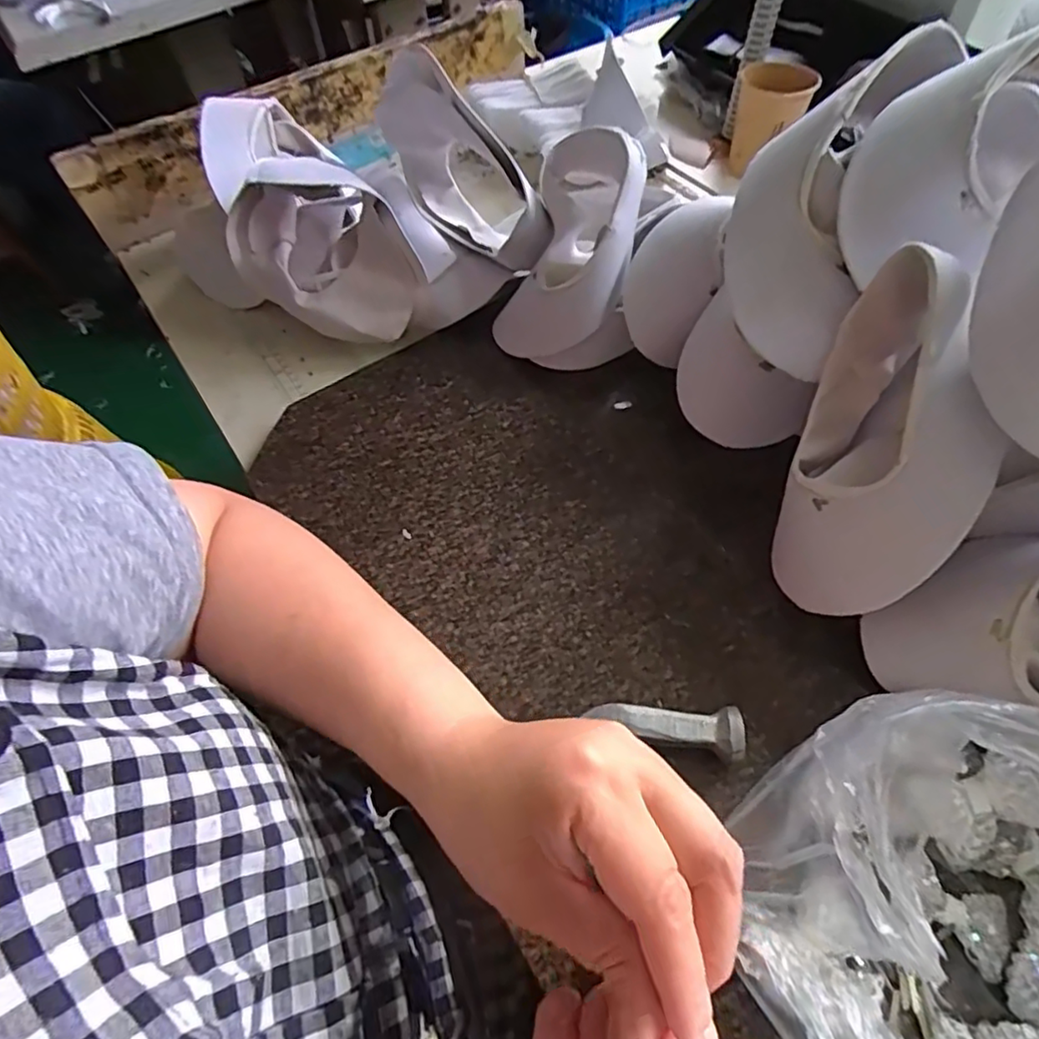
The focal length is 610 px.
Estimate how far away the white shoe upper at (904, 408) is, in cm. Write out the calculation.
Endpoints: (944, 252), (821, 615)
Physical size ≈ 21.0 cm
Size in pixels = √((944 − 821)² + (615 − 252)²) = 383 px
Distance = focal length × physical size / size in pixels = 610 × 21.0 / 383 = 33.4 cm
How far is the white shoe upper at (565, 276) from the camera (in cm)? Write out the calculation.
Endpoints: (624, 131), (550, 369)
Physical size ≈ 19.4 cm
Size in pixels = √((624 − 550)² + (369 − 131)²) = 249 px
Distance = focal length × physical size / size in pixels = 610 × 19.4 / 249 = 47.5 cm
